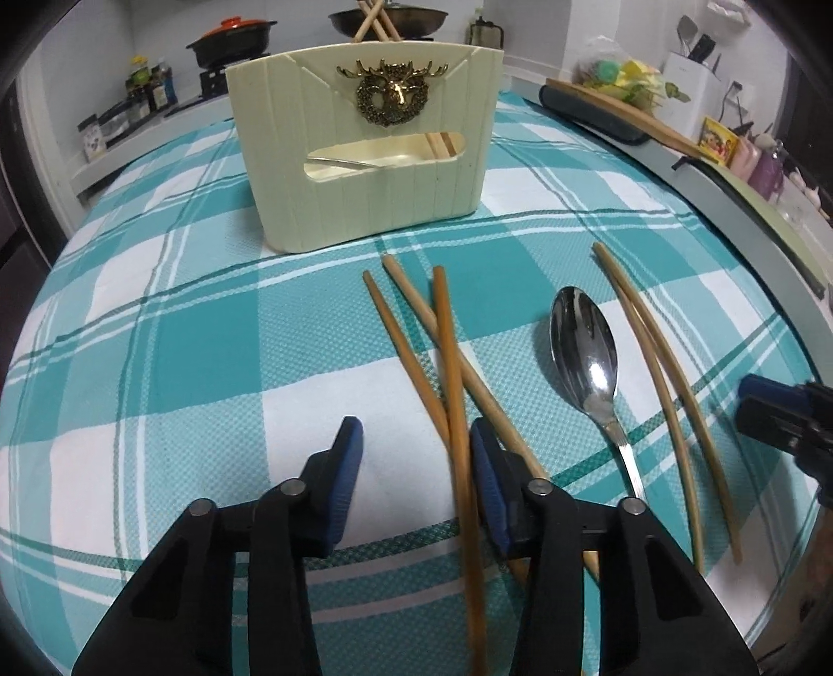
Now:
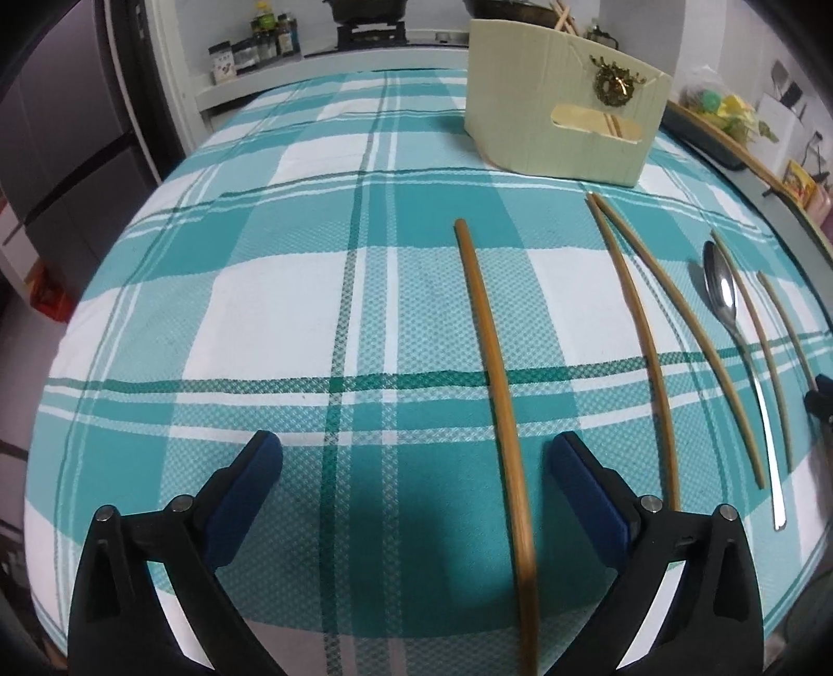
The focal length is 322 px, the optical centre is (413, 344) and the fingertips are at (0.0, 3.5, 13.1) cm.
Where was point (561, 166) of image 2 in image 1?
[350, 225]
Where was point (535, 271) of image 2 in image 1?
[265, 427]
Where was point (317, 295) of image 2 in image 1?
[100, 476]
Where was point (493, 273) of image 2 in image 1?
[219, 439]
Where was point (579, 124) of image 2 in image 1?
[365, 159]
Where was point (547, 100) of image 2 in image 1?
[292, 150]
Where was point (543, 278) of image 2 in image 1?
[271, 438]
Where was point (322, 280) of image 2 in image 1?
[102, 459]
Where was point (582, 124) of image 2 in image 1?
[373, 157]
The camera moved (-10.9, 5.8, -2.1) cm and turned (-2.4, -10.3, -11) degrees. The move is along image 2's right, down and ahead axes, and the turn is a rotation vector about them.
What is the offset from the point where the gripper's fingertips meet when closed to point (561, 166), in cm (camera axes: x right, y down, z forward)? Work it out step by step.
In image 1: (350, 225)
Lens distortion: too large to triangulate
Depth: about 20.8 cm
Right of the camera: about 11.8 cm
Down from the camera: about -14.2 cm
From the fingertips = (right, down, depth) - fingertips = (11.8, -14.2, 20.8) - (0.0, 3.5, 13.1) = (11.8, -17.7, 7.7) cm
Between the fingers? no
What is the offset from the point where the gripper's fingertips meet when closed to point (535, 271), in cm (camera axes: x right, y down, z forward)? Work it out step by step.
In image 1: (265, 427)
Lens distortion: too large to triangulate
Depth: about 15.6 cm
Right of the camera: about 6.3 cm
Down from the camera: about -3.8 cm
From the fingertips = (right, down, depth) - fingertips = (6.3, -3.8, 15.6) - (0.0, 3.5, 13.1) = (6.3, -7.3, 2.5) cm
Between the fingers? no
